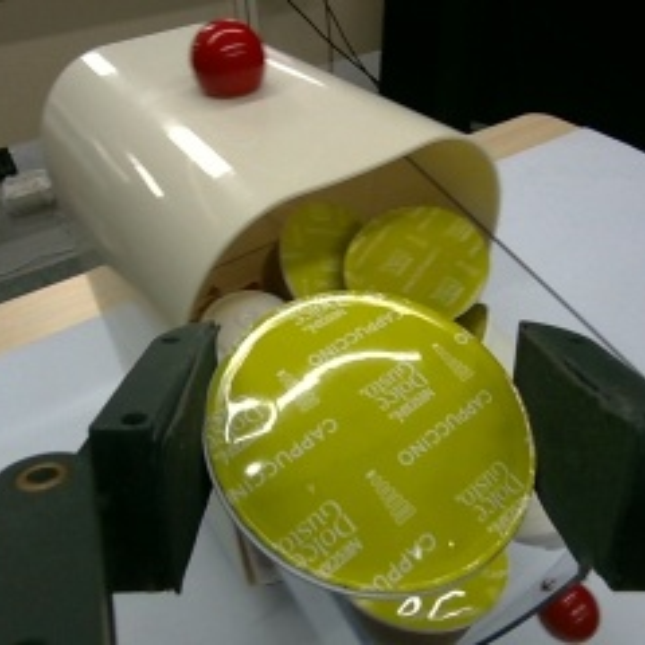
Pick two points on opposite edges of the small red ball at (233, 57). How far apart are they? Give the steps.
True size ~ 2.4 cm
Edge pixels: (192, 57), (264, 57)
Size in the image = 264 - 192 = 72 px
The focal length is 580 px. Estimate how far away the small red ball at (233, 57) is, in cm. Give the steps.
Depth = focal length * true size / size in the image = 580 * 2.4 / 72 = 19.3 cm
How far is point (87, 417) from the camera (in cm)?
36.9
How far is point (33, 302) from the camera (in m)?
0.480
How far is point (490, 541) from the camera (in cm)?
8.2
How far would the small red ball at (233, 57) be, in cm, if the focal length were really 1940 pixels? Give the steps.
Depth = focal length * true size / size in the image = 1940 * 2.4 / 72 = 64.7 cm
